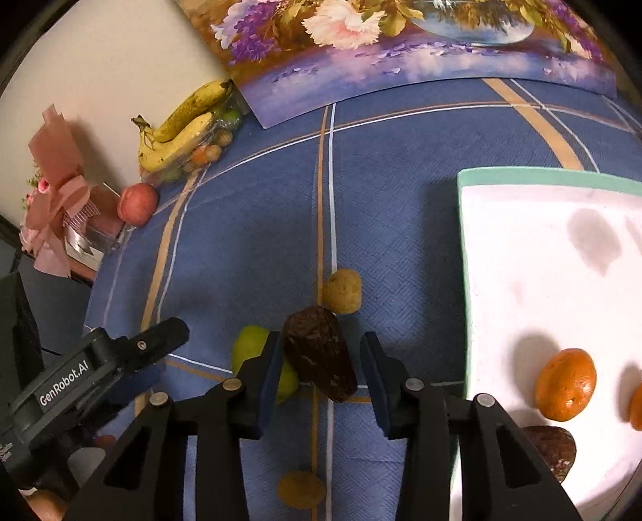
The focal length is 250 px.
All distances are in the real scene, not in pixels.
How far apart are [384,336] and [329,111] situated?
0.246 meters

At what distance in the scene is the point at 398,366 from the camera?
3.39 inches

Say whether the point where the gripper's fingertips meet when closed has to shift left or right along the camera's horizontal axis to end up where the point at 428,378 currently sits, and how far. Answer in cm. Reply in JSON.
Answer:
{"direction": "right", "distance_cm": 5.5}

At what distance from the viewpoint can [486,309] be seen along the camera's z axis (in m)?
0.107

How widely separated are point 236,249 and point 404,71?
26.4 centimetres

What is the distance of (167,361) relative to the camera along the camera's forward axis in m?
0.197

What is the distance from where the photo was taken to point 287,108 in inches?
9.89

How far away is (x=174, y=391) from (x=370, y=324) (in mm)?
186

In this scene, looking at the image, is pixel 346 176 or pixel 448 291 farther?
pixel 346 176

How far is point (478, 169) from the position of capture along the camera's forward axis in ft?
0.347

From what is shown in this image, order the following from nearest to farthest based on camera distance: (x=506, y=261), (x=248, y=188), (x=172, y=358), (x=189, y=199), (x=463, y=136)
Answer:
(x=506, y=261) → (x=463, y=136) → (x=172, y=358) → (x=248, y=188) → (x=189, y=199)

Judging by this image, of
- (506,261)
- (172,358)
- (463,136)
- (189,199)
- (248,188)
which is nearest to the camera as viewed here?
(506,261)

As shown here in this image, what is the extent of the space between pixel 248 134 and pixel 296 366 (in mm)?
315

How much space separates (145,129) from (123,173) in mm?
192

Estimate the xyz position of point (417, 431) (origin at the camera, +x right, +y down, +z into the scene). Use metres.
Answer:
(0.027, 0.043, 0.054)

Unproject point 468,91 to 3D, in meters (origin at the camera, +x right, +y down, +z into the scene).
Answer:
(0.153, -0.191, 0.166)

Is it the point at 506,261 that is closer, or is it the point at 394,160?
the point at 506,261

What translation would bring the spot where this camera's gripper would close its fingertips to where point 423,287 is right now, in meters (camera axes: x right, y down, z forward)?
(0.057, -0.030, 0.000)

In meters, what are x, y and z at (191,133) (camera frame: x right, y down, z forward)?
(-0.174, -0.194, 0.262)

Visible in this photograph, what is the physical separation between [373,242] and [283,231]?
0.240 ft

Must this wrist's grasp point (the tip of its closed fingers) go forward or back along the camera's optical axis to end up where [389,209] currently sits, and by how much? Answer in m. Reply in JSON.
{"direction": "forward", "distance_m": 0.026}

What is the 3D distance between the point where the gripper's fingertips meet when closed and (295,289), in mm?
48

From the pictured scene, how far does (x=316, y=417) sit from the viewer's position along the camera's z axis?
128 millimetres

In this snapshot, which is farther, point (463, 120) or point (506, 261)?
point (463, 120)

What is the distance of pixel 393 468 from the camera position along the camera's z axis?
98 millimetres

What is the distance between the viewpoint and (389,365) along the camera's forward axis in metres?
0.086

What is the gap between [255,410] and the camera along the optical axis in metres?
0.067
